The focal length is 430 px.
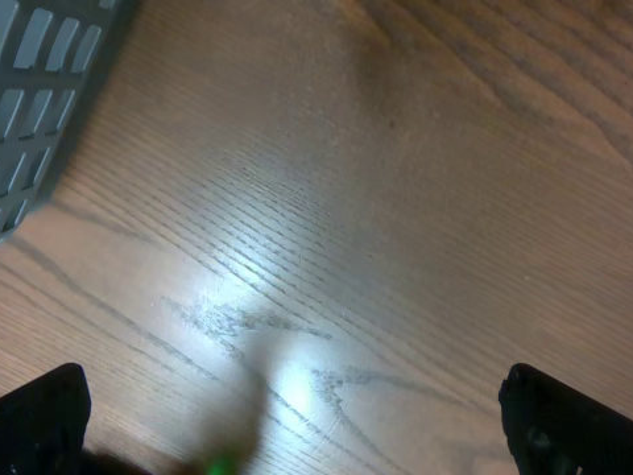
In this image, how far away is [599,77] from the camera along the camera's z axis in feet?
0.82

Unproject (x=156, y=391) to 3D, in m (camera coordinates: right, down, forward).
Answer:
(-0.127, 0.122, 0.331)

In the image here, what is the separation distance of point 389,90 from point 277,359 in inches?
7.86

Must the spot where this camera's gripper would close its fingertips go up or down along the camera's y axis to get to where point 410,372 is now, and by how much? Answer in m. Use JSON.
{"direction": "down", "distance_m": 0.062}

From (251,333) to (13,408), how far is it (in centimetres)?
24.2

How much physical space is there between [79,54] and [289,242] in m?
0.16

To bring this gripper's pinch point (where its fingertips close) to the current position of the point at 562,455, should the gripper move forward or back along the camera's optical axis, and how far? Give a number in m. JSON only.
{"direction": "back", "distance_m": 0.020}

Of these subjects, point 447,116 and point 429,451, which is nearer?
point 447,116

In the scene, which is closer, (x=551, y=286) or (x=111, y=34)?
(x=111, y=34)

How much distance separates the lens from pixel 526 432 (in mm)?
86

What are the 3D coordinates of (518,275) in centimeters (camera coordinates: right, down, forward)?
(13.0, 2.4, 28.3)

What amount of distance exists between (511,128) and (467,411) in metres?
0.20

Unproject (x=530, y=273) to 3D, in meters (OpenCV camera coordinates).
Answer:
(0.137, 0.023, 0.282)

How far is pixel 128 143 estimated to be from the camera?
28.1cm

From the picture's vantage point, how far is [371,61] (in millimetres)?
257

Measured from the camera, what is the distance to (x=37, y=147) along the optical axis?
0.735ft

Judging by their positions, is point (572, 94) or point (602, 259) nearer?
point (572, 94)

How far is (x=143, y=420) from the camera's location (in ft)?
1.11

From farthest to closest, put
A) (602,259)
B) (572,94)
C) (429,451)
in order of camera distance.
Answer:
(429,451), (602,259), (572,94)

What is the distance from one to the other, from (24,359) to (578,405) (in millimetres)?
391

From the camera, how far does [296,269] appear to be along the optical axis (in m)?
0.29

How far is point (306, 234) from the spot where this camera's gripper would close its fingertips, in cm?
19.6

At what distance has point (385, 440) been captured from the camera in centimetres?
32.3

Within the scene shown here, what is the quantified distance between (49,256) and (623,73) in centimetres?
39.1

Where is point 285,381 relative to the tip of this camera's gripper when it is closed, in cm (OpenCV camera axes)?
(-1.7, 7.4, 22.3)

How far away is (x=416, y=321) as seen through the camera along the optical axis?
11.70 inches

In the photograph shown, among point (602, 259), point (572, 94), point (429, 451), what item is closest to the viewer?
point (572, 94)
